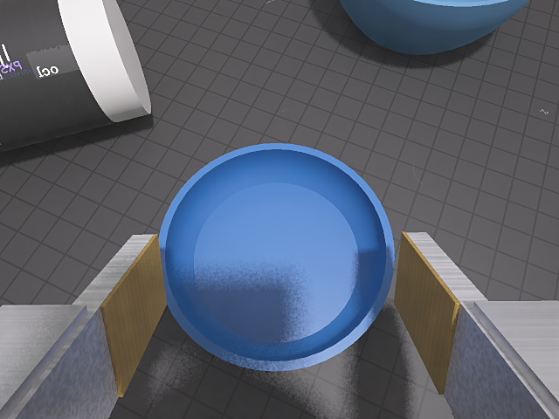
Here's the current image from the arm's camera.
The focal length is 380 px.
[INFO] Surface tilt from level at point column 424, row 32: 74 degrees
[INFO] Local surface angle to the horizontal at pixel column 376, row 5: 81 degrees
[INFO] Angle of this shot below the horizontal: 67 degrees
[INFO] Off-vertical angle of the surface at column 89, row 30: 59 degrees
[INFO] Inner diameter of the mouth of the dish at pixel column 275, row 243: 8 cm
